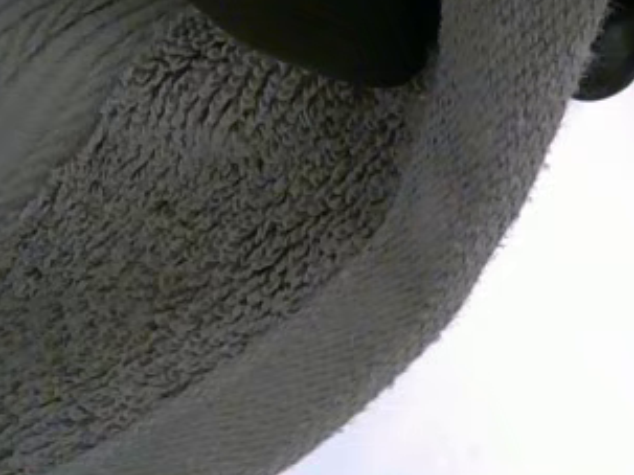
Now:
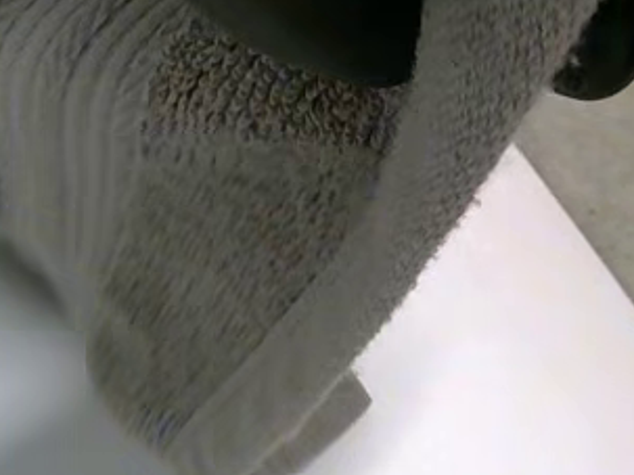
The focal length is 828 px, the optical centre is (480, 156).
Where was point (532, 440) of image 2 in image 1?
[619, 345]
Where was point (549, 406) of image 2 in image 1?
out of view
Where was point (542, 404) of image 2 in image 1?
out of view
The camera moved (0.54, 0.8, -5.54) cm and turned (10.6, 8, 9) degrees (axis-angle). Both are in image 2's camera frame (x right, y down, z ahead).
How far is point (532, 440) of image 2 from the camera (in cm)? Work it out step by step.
Match in image 1: (619, 345)
Lens distortion: small
With the camera's turn undone = (619, 345) rotated by (-10.6, -8, -9) degrees = (548, 494)
Disparity in y = 494 - 440 = 54 px
Pixels from centre = 494 - 156 = 338 px
Depth = (focal length * move down - pixels from centre * move ahead) / disparity = (828 * 0.8 - 338 * (-5.54)) / 54 = (662.4 - (-1872.52)) / 54 = 2534.92 / 54 = 46.9 cm
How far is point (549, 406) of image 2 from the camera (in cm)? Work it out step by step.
Match in image 1: out of view, so can't triangulate
Depth: about 51.3 cm
